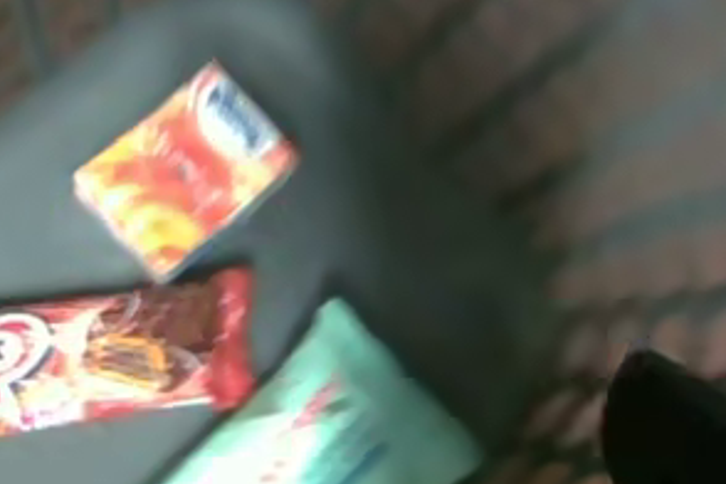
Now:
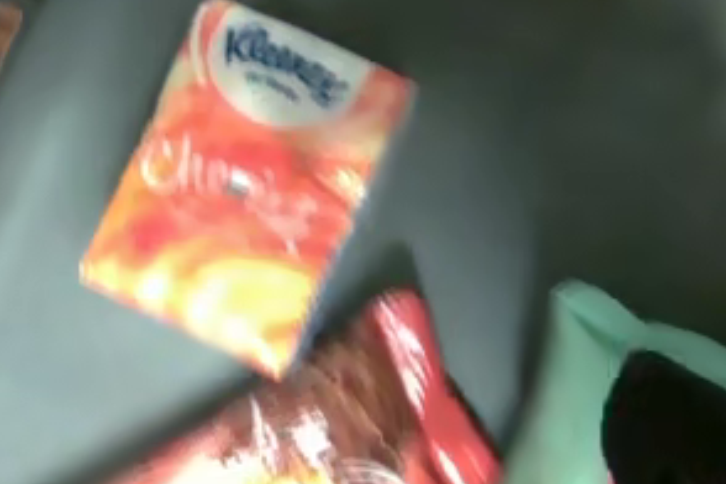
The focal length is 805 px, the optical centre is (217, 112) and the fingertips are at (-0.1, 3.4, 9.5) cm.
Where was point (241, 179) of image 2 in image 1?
[187, 166]
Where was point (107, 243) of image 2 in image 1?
[98, 166]
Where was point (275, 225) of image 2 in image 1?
[195, 198]
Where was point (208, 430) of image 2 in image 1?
[103, 300]
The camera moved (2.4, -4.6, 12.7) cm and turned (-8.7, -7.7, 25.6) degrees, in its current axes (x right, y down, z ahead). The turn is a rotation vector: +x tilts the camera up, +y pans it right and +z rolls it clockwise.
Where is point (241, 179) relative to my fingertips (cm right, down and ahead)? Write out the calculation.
Match in image 1: (187, 166)
Lens distortion: small
With the camera's turn undone = (187, 166) rotated by (8.7, 7.7, -25.6) degrees = (292, 31)
Disparity in y = 31 - 179 = -148 px
Pixels from centre = 31 - 112 = -81 px
Depth = (focal length * move down - pixels from centre * move ahead) / disparity = (805 * (-4.6) - (-81) * 12.7) / (-148) = (-3703 - (-1028.7)) / (-148) = -2674.3 / (-148) = 18.1 cm
Right of the camera = (x - centre x) * depth / focal length = (241 - 217) * 18.1 / 805 = 0.5 cm
Down from the camera = (y - centre y) * depth / focal length = (179 - 112) * 18.1 / 805 = 1.5 cm
Offset = (right, down, depth) - fingertips = (0.5, 1.5, 18.1) - (-0.1, 3.4, 9.5) = (0.6, -1.9, 8.6) cm
Between the fingers? no
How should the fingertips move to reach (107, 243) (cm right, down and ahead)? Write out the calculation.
Match in image 1: (98, 166)
Lens distortion: small
With the camera's turn undone = (98, 166) rotated by (8.7, 7.7, -25.6) degrees = (212, 69)
Disparity in y = 69 - 243 = -174 px
Pixels from centre = 69 - 112 = -43 px
Depth = (focal length * move down - pixels from centre * move ahead) / disparity = (805 * (-4.6) - (-43) * 12.7) / (-174) = (-3703 - (-546.1)) / (-174) = -3156.9 / (-174) = 18.1 cm
Right of the camera = (x - centre x) * depth / focal length = (107 - 217) * 18.1 / 805 = -2.5 cm
Down from the camera = (y - centre y) * depth / focal length = (243 - 112) * 18.1 / 805 = 2.9 cm
Offset = (right, down, depth) - fingertips = (-2.5, 2.9, 18.1) - (-0.1, 3.4, 9.5) = (-2.4, -0.5, 8.6) cm
Between the fingers? no
